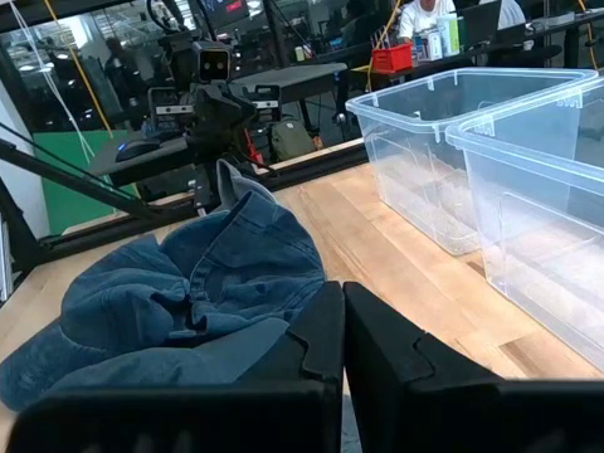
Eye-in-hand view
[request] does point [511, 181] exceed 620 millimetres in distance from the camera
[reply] No
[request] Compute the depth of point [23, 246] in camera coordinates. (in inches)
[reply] 26.2 inches
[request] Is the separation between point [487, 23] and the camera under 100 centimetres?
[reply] No
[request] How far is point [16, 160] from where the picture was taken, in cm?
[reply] 60.1 centimetres
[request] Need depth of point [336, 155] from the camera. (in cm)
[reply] 77.6 centimetres
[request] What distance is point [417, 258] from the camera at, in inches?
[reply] 17.2 inches
